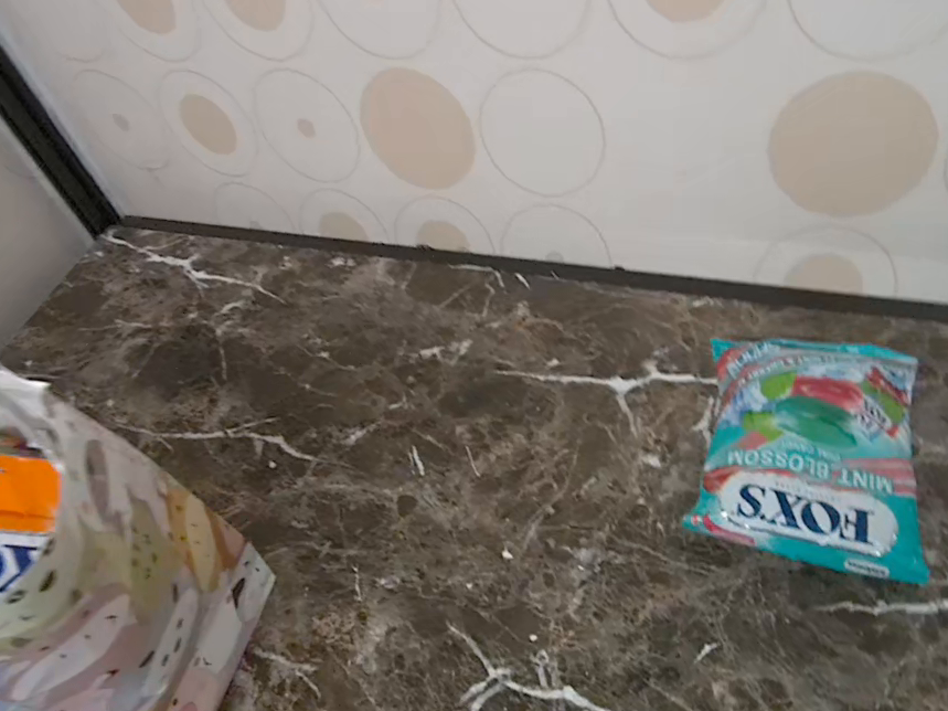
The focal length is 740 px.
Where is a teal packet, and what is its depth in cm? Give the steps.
Position in the image: (809, 475)
Edges: (804, 561), (840, 345)
Apparent span = sqrt((840 - 804)**2 + (561 - 345)**2) = 219 px
Real span ~ 13.9 cm
Depth = focal length * real span / apparent span = 740 * 13.9 / 219 = 47.0 cm
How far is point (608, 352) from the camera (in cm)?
57.1
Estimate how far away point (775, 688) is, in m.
0.408
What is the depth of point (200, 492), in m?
0.573
